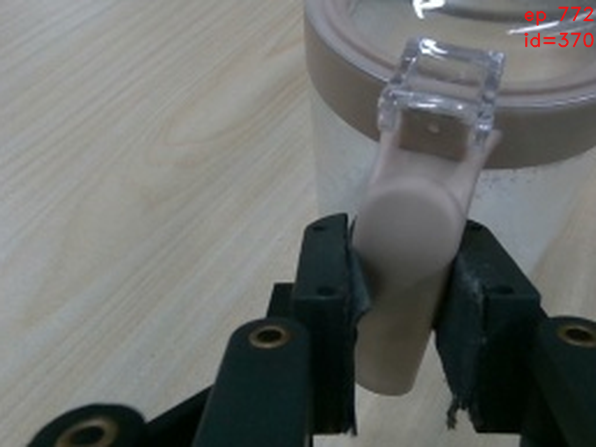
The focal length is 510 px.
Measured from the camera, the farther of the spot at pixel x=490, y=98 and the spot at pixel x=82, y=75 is the spot at pixel x=82, y=75.
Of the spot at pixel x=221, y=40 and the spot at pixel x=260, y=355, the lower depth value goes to the spot at pixel x=260, y=355.
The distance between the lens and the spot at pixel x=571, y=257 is 17.1 centimetres.
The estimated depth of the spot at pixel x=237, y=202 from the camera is 19.8 centimetres.
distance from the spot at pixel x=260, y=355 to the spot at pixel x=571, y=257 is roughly 14.5 centimetres
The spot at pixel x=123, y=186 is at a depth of 20.6 centimetres.
